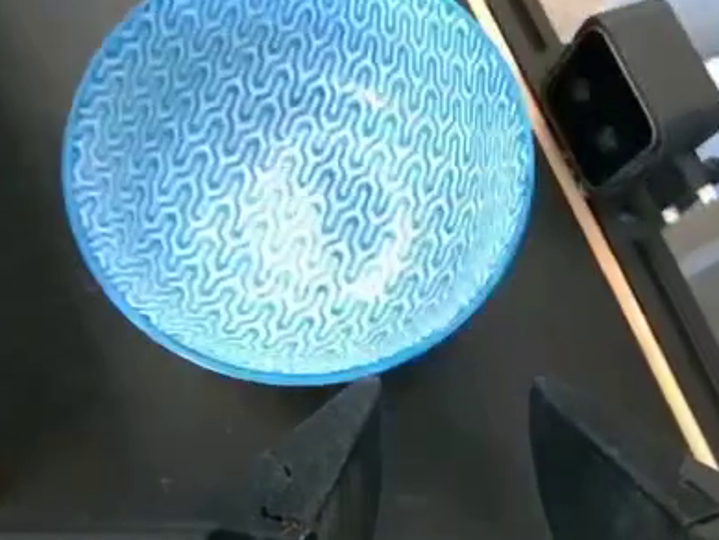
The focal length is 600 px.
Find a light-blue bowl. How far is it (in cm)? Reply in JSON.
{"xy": [296, 161], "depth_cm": 17.7}
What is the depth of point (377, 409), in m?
0.09
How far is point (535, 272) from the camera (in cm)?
20.5
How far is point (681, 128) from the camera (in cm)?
16.7
